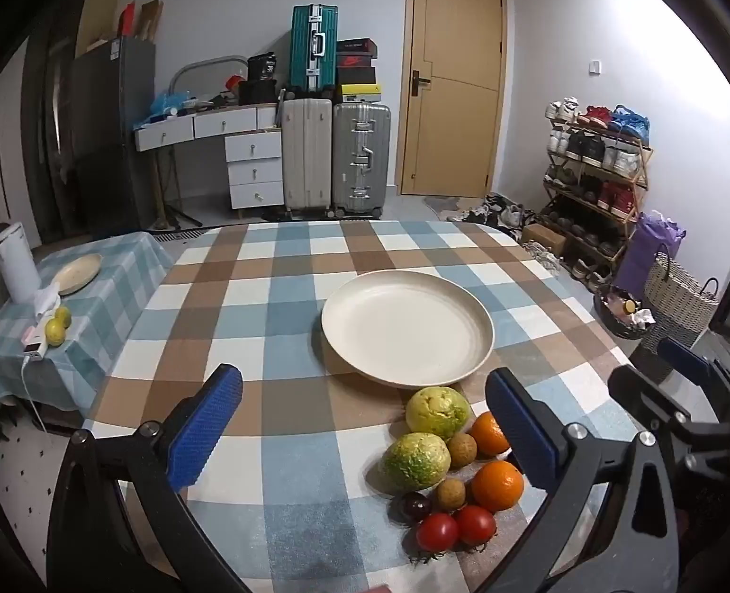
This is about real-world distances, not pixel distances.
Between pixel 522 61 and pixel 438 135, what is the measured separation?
3.674 feet

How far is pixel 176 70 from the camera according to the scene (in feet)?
4.26

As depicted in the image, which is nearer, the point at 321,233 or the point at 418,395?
the point at 418,395

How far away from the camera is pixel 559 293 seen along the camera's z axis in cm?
43.0

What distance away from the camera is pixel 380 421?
0.25 metres

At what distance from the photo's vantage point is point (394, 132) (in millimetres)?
2032

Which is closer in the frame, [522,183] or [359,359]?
[359,359]

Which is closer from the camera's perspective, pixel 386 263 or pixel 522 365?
pixel 522 365

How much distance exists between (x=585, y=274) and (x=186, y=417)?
180.9 centimetres

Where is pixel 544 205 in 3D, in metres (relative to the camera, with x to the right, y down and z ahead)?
(1.398, -0.692, 1.878)

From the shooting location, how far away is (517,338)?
0.34 metres

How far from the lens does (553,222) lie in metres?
1.49

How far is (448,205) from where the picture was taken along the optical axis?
88.02 inches

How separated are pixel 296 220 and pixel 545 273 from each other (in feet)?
5.13

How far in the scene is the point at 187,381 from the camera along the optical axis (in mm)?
259

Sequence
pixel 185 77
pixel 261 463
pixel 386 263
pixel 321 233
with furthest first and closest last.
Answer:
pixel 185 77, pixel 321 233, pixel 386 263, pixel 261 463

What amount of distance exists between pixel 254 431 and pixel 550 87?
2.57 meters

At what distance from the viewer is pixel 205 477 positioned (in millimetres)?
181

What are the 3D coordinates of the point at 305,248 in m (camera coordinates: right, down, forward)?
(-0.107, -0.085, 0.509)

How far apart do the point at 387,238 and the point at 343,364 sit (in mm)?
323

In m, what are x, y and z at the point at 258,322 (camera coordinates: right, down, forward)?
(-0.133, 0.033, 0.347)

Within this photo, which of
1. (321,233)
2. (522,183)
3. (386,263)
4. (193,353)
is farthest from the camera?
(522,183)

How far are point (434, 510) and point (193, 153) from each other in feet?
7.89
